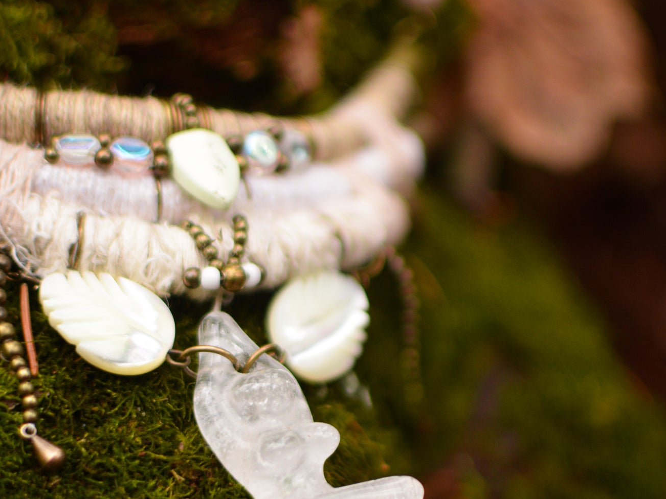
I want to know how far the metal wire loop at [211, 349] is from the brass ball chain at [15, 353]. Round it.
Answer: 3 cm
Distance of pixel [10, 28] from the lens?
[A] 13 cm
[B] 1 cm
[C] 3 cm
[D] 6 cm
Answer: A
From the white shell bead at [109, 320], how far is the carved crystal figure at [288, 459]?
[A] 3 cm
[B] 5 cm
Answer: A
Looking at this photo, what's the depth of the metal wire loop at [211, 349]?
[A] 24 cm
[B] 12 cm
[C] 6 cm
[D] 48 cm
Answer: B
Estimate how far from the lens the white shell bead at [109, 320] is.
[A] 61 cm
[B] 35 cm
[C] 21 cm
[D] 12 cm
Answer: D
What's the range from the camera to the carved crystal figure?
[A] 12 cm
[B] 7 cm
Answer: A
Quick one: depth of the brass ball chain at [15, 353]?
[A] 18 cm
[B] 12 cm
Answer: B
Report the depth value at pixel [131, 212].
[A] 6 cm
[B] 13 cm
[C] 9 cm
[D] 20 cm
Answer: B
